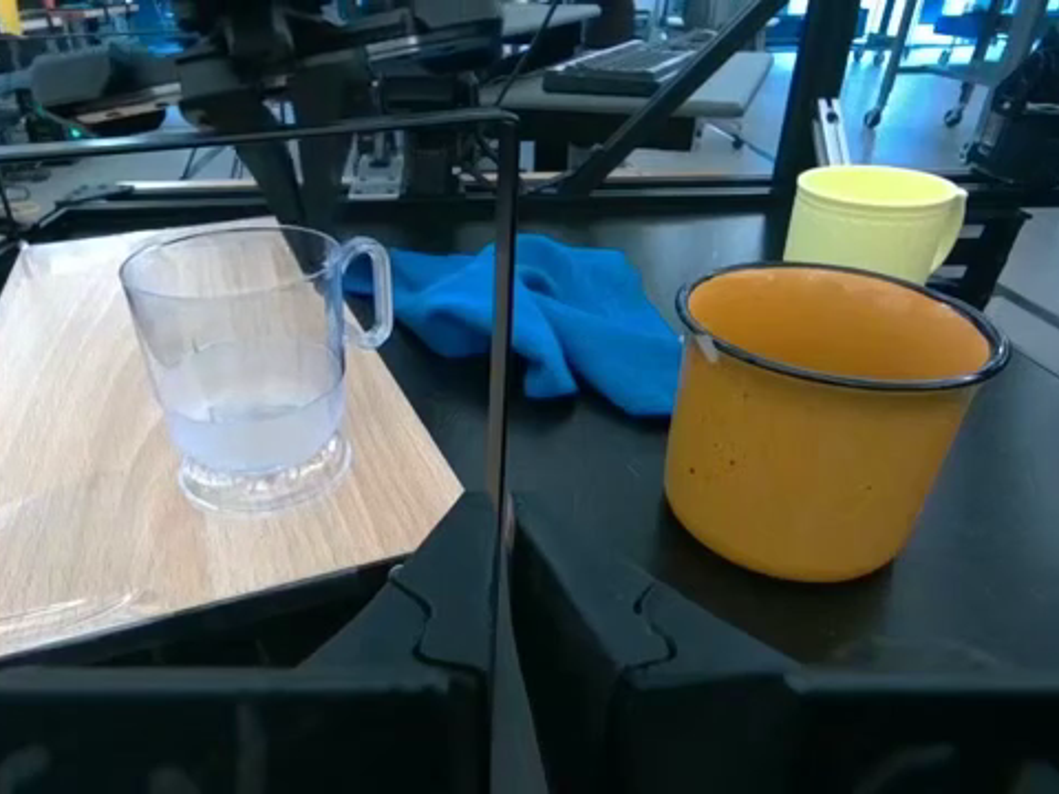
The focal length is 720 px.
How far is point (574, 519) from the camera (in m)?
0.323
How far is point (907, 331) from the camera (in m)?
0.294
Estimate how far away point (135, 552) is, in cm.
25.1
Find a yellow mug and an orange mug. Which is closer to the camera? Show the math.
Yellow mug: pixel (879, 212), depth: about 41.2 cm
Orange mug: pixel (762, 481), depth: about 26.8 cm
Depths: 26.8 < 41.2
Closer to the camera: orange mug
